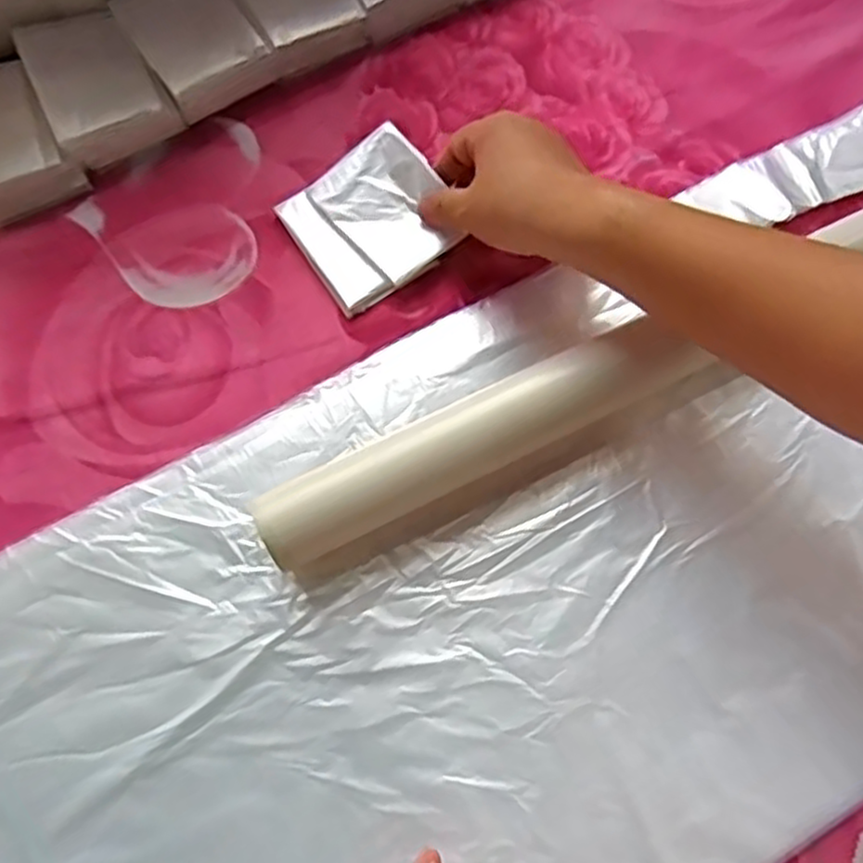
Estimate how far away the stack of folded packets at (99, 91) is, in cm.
45.8
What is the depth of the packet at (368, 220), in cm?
42.7
